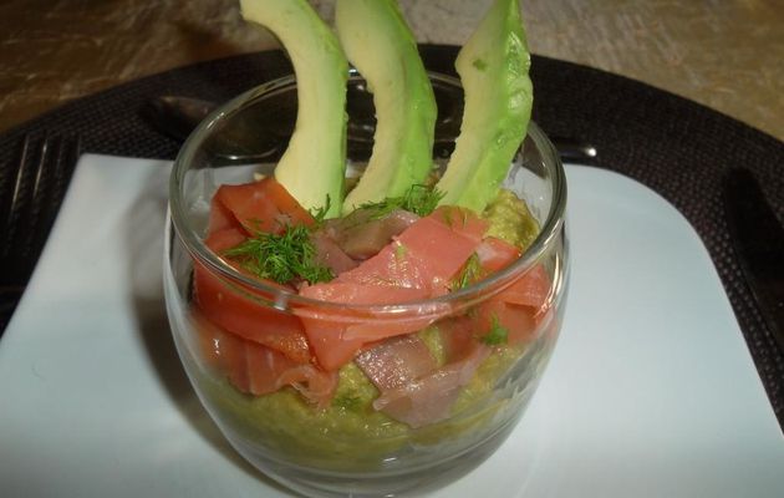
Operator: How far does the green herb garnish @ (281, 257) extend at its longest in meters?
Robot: 0.021 m.
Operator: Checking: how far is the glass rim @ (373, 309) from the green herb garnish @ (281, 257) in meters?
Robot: 0.027 m.
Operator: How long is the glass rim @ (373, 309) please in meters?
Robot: 0.074 m.
